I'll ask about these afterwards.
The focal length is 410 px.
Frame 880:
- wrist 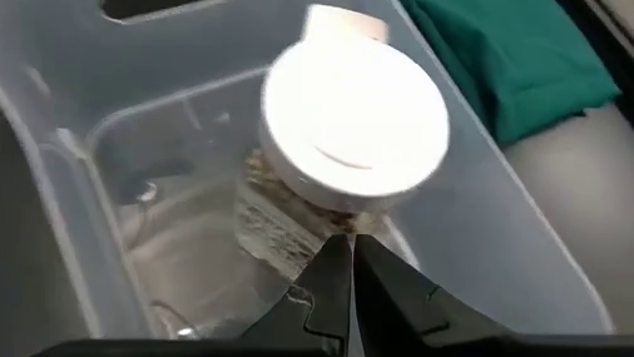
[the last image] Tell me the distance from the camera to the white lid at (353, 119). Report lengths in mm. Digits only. 92
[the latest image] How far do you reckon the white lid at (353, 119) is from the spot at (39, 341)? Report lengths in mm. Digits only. 196
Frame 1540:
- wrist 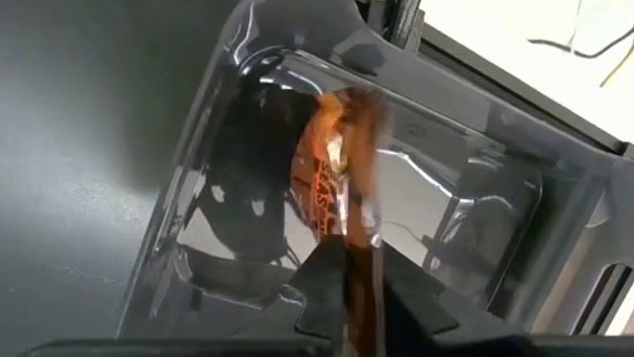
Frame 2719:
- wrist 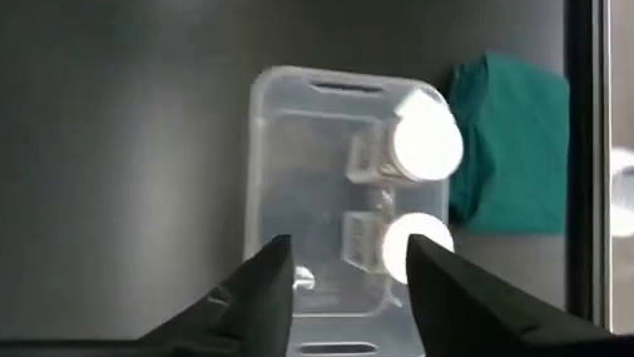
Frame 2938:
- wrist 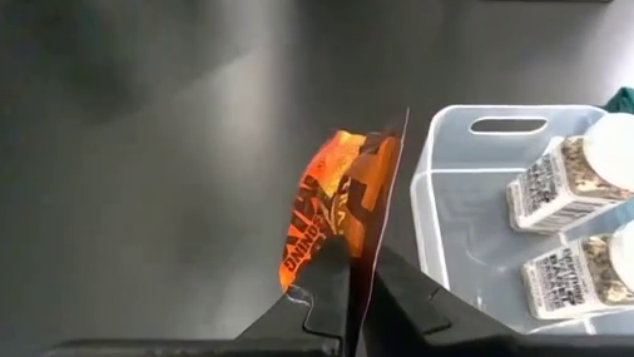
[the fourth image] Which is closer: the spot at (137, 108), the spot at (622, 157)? spot at (622, 157)
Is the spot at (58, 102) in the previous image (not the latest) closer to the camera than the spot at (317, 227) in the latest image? nope
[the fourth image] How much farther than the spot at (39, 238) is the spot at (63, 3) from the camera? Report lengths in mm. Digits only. 106
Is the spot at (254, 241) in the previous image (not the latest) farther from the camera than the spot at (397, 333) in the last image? yep
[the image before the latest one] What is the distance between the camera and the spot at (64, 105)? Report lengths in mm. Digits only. 320
